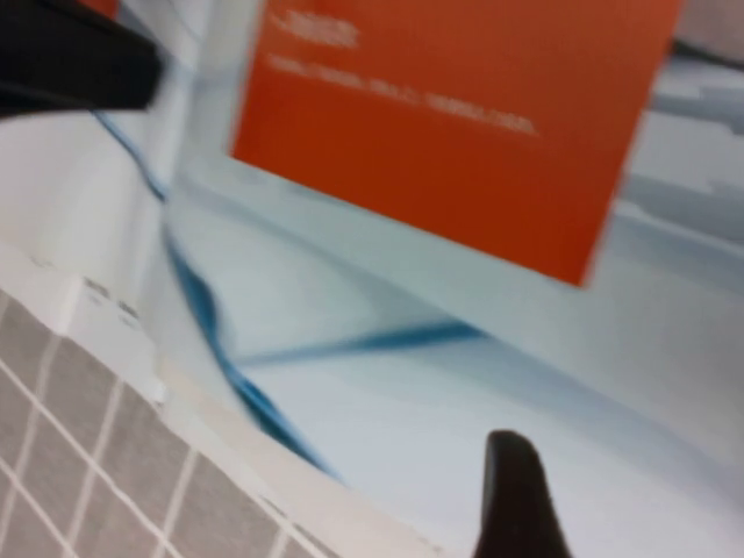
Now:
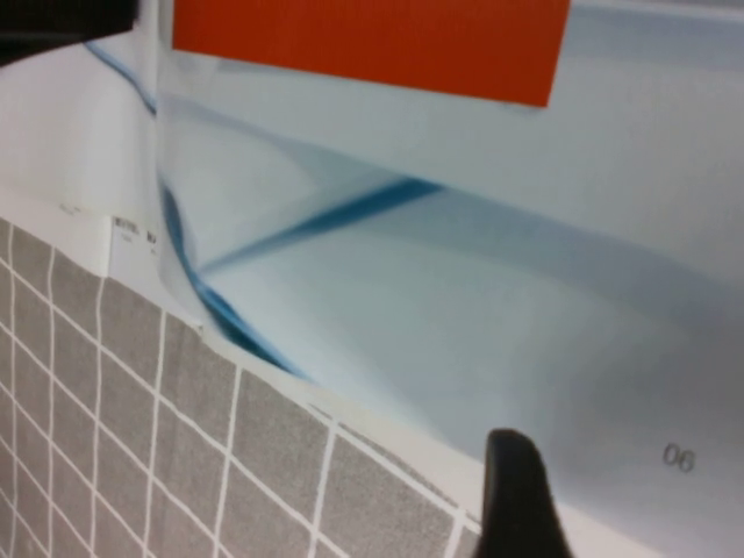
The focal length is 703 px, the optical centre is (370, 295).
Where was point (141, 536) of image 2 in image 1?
out of view
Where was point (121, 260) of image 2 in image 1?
[85, 322]
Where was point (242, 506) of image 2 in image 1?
out of view
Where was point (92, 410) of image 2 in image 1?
[12, 470]
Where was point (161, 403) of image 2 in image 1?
[96, 476]
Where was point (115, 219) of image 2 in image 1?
[86, 280]
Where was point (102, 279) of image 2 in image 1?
[59, 336]
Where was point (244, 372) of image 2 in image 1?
[200, 457]
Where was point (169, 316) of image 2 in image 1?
[126, 386]
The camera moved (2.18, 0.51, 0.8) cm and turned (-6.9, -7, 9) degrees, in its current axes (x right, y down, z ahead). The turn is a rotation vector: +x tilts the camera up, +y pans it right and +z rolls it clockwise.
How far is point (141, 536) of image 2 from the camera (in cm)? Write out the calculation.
Match in image 1: out of view, so can't triangulate
Depth ≈ 31.2 cm
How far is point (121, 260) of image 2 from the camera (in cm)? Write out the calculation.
Match in image 1: (85, 322)
Lens distortion: small
With the camera's turn undone = (85, 322) rotated by (6.9, 7, -9) degrees = (182, 274)
Shift in x = 182 − 121 = 61 px
Pixels from centre = 182 − 370 = -188 px
Depth = (focal length × move right − pixels from centre × move ahead) ÷ shift = (703 × 2.18 − (-188) × 0.8) ÷ 61 = (1532.54 − (-150.4)) ÷ 61 = 1682.94 ÷ 61 = 27.6 cm
